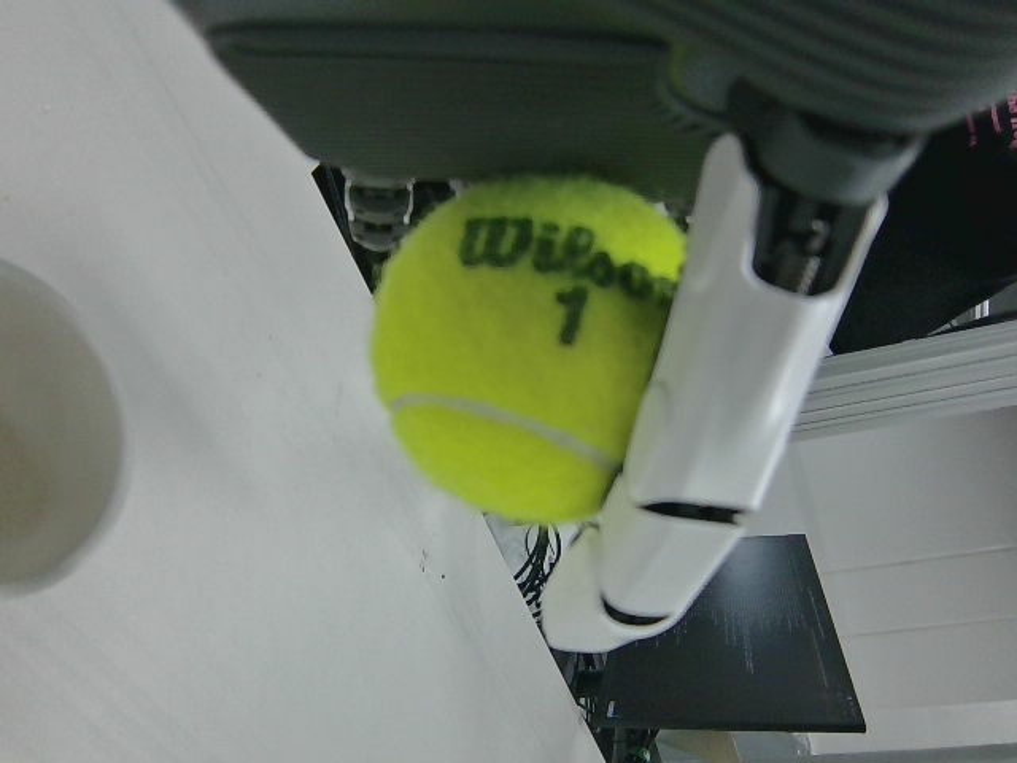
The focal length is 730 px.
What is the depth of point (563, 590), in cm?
11.9
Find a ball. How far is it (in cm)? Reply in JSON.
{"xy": [526, 348], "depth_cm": 9.6}
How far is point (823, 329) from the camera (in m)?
0.08
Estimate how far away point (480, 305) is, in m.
0.10
